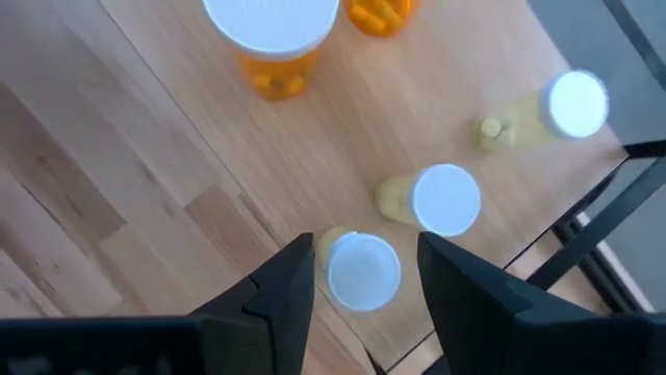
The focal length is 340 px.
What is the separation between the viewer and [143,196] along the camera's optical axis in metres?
0.30

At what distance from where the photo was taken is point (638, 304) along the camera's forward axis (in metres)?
0.36

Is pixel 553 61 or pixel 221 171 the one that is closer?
pixel 553 61

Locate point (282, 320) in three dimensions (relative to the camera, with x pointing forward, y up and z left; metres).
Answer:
(0.066, -0.026, 0.011)

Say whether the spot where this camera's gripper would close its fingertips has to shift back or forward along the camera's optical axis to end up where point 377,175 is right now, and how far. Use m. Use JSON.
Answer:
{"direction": "forward", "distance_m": 0.071}

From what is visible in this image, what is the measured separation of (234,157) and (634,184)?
0.20 meters

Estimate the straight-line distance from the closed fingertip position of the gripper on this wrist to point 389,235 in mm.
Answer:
74

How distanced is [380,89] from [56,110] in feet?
0.94

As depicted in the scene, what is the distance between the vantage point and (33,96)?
28.4 cm

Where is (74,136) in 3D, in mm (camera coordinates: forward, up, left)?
(288, 45, 230)

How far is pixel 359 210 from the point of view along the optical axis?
0.584 ft

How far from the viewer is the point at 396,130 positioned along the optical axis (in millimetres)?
181

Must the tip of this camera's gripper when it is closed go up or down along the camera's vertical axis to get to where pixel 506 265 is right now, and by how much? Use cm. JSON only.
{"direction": "down", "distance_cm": 2.5}

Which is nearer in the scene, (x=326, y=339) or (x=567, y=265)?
(x=567, y=265)

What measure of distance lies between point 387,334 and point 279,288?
0.432 ft

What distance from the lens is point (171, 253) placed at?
29.9 cm

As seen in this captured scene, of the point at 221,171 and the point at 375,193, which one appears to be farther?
the point at 221,171

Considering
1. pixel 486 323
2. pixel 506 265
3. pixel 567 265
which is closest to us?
pixel 486 323

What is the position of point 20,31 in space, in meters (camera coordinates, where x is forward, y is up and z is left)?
(0.283, 0.133, 0.270)

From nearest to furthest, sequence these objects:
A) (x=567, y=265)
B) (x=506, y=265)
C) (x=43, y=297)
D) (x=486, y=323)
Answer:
1. (x=486, y=323)
2. (x=567, y=265)
3. (x=506, y=265)
4. (x=43, y=297)

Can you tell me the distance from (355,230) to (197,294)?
0.20 meters

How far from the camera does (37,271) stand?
0.28 meters

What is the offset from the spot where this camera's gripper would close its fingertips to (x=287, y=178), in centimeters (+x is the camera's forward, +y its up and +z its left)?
(6.4, 2.4, 3.7)

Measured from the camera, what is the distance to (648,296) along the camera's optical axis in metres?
0.36

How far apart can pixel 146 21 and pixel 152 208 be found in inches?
7.18

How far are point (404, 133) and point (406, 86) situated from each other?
2.6 cm

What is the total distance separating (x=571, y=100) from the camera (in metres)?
0.13
